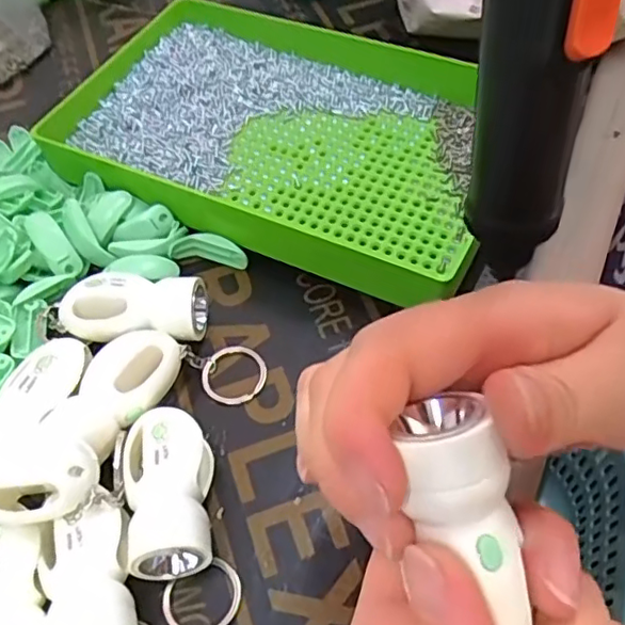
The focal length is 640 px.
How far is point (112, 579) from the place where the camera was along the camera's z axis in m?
0.230

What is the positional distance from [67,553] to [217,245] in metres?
0.162

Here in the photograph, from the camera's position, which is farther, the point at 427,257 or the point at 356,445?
the point at 427,257

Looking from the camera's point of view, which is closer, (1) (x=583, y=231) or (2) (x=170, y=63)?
(1) (x=583, y=231)

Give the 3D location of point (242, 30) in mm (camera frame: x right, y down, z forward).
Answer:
(-44, -178, 412)

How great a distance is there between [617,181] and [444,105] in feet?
0.342

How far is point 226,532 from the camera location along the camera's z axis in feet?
0.846

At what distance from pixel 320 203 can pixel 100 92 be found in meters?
0.156

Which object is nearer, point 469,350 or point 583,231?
point 469,350

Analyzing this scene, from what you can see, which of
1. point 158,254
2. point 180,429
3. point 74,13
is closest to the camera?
point 180,429

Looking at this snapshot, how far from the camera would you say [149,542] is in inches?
8.95

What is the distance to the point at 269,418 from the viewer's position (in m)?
0.287

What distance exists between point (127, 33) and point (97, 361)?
28.9 centimetres

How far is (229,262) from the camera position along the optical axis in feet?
1.097

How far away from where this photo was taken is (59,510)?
230mm

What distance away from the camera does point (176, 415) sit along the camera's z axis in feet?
0.858

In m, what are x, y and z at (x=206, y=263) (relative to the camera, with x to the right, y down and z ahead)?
(-0.056, -0.026, 0.343)

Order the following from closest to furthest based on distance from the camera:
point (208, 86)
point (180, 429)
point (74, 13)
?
point (180, 429) < point (208, 86) < point (74, 13)

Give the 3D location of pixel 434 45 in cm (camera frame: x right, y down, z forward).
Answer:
(8.1, -17.6, 42.7)

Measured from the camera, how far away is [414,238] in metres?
0.323

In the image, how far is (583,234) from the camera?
34.6 cm

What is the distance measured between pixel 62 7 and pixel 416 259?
0.366 m

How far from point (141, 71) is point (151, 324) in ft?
0.602
